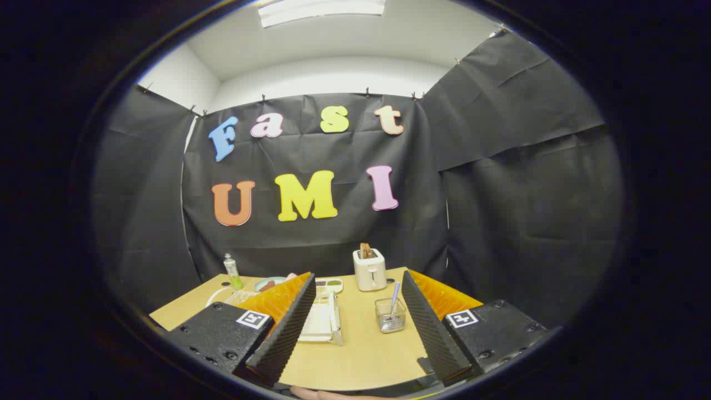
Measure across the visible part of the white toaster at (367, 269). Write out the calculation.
Physical size ~ 12.2 cm
Edge pixels: (354, 271), (385, 268)
Apparent size = sqrt((385 - 354)**2 + (271 - 268)**2) = 31 px
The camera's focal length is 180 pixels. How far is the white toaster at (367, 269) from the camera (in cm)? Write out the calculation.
Distance = focal length * physical size / apparent size = 180 * 12.2 / 31 = 70.8 cm
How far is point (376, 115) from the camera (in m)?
1.09
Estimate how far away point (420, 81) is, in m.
1.17
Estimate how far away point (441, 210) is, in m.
1.07
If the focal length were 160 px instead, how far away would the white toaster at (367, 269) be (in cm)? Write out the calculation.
Distance = focal length * physical size / apparent size = 160 * 12.2 / 31 = 63.0 cm
